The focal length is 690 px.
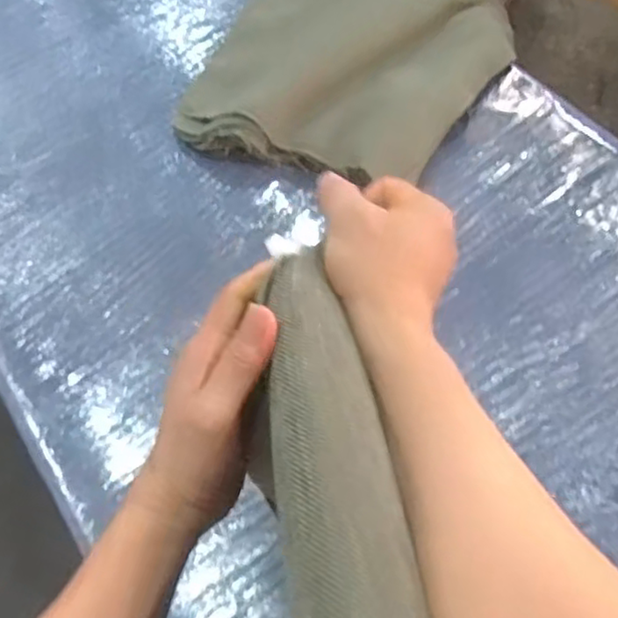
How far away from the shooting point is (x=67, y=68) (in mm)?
1121

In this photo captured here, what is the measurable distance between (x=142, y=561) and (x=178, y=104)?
852 mm

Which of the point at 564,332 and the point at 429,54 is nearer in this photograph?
the point at 564,332

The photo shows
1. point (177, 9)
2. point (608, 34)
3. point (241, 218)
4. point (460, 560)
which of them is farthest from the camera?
point (608, 34)

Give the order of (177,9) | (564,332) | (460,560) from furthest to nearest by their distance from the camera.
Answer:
(177,9), (564,332), (460,560)

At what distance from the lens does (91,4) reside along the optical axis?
1192mm

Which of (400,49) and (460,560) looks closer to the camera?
(460,560)

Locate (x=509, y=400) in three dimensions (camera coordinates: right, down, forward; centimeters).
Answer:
(23.0, 10.5, 80.1)

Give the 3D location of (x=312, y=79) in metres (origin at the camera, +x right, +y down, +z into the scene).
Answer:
(0.005, -0.345, 1.026)

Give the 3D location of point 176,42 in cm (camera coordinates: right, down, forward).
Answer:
(-22.3, -45.0, 115.1)

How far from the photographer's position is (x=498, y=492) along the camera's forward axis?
32.0 centimetres

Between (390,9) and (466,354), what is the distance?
0.588 metres

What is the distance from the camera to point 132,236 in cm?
94.5

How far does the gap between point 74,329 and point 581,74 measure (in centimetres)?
159.4

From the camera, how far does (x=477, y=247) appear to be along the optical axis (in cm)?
91.3

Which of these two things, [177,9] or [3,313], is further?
[177,9]

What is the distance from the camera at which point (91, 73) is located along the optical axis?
1.114m

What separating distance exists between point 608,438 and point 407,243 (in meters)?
0.486

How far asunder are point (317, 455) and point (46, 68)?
1.021 meters

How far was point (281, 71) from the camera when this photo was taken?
3.403ft

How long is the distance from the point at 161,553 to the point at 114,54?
982 mm

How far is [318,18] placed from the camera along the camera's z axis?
3.547 feet

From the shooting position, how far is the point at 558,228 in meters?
0.925
